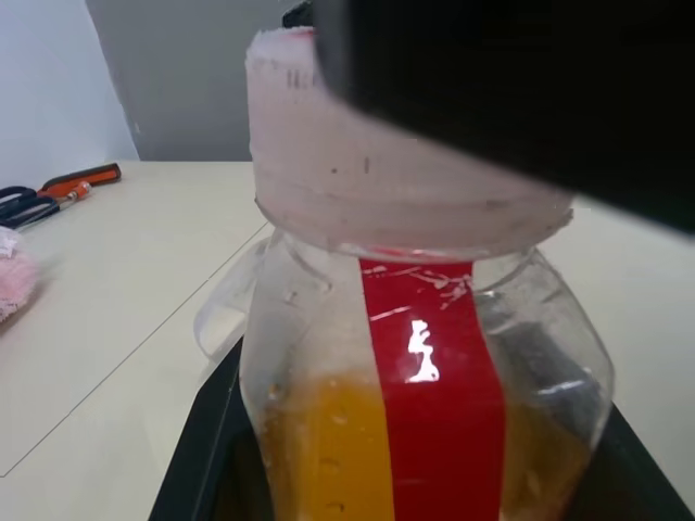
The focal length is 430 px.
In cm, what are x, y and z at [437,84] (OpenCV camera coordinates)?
(1.3, -2.6, 6.2)

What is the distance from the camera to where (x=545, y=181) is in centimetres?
6.7

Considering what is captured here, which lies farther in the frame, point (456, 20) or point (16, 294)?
point (16, 294)

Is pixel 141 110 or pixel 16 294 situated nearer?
pixel 16 294

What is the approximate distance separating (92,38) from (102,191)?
283mm

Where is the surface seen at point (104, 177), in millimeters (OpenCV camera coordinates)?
(-334, -121, 589)

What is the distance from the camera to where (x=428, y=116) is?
6.6cm

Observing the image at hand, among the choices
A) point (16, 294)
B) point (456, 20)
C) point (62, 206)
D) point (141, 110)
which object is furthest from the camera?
point (141, 110)

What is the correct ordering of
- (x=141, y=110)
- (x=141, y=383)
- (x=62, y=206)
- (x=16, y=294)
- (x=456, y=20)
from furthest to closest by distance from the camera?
(x=141, y=110), (x=62, y=206), (x=16, y=294), (x=141, y=383), (x=456, y=20)

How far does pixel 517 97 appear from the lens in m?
0.05

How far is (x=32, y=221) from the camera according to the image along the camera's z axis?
484 millimetres

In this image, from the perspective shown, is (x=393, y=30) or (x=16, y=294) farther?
(x=16, y=294)

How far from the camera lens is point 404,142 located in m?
0.07

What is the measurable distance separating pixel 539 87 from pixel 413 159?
20 mm

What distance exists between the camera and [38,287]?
0.35 meters

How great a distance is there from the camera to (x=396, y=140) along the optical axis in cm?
6.5

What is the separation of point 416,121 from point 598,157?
29mm

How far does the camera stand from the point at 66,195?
1.748 ft

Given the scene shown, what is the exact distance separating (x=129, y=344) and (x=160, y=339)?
0.02 meters

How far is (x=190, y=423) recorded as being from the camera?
64 mm

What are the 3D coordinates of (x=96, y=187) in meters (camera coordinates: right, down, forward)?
(-0.345, -0.107, 0.586)

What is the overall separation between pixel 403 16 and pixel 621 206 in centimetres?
4.5
